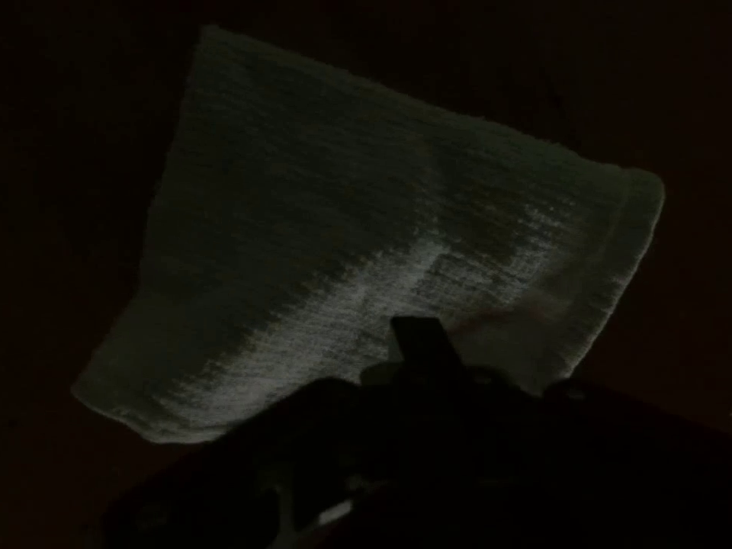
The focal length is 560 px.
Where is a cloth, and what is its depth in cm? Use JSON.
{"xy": [359, 207], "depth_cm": 22.9}
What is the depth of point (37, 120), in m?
0.255
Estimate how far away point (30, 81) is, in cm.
25.2
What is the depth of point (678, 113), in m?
0.258
